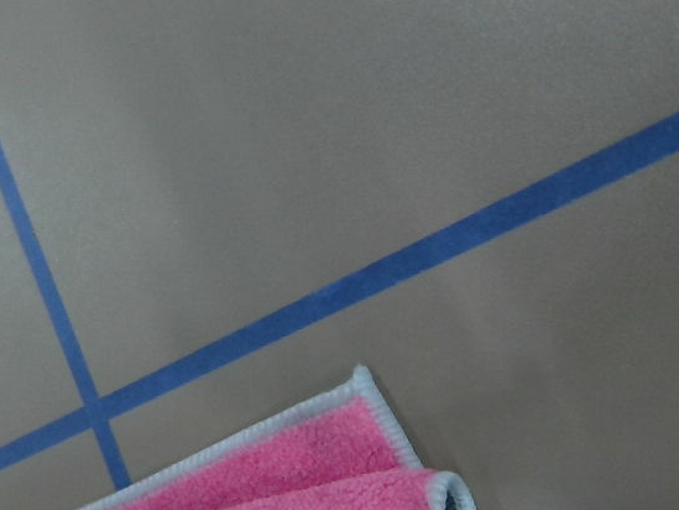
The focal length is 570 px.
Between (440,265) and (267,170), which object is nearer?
(440,265)

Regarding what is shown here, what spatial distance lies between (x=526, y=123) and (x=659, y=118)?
0.04 meters

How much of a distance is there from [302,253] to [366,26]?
0.267 feet

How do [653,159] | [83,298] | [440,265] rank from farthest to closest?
1. [83,298]
2. [440,265]
3. [653,159]

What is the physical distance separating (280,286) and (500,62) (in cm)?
10.7

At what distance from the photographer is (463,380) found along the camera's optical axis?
7.30 inches

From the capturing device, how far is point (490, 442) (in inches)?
7.19

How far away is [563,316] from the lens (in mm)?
172

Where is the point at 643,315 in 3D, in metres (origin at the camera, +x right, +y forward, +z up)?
(0.088, 0.164, -0.017)

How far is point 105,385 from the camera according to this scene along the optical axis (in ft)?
0.81

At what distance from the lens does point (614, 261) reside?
0.17m

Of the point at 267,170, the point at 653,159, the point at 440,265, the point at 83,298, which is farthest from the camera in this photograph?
the point at 83,298

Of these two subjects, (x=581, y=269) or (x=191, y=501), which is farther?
(x=191, y=501)

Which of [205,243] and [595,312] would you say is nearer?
[595,312]

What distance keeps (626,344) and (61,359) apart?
9.01 inches

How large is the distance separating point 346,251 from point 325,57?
2.70 inches

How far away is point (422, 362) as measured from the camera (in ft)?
0.63

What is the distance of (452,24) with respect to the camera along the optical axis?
18.3cm

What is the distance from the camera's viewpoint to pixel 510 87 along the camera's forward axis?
176mm

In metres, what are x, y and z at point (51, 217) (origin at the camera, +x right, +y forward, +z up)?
(-0.128, 0.256, 0.017)

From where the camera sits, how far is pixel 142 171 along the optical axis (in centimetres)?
23.5

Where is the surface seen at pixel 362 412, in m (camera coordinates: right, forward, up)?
(0.008, 0.195, -0.054)

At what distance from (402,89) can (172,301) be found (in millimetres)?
122
